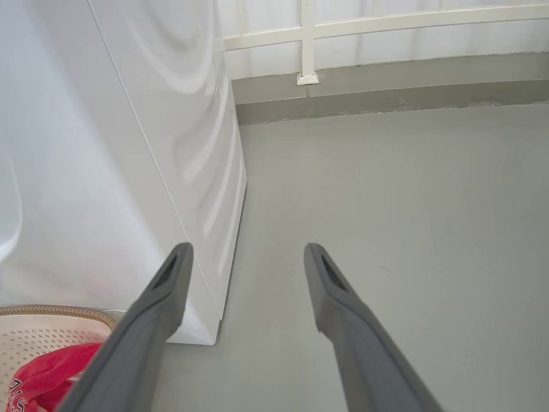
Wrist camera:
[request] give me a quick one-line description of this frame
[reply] A two-fingered gripper points down at a smooth grey floor, with a white appliance-like body and a basket holding something red on the left, and a white railing at the back.
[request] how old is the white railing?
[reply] Can't tell from the photo.
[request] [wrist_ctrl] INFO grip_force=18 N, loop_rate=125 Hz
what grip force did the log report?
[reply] 18 N
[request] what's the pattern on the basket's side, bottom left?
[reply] Small dots or holes
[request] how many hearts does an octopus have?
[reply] An octopus has three hearts.
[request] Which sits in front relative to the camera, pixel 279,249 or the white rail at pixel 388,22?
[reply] Pixel 279,249
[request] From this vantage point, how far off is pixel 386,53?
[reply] Approximately 41.6in
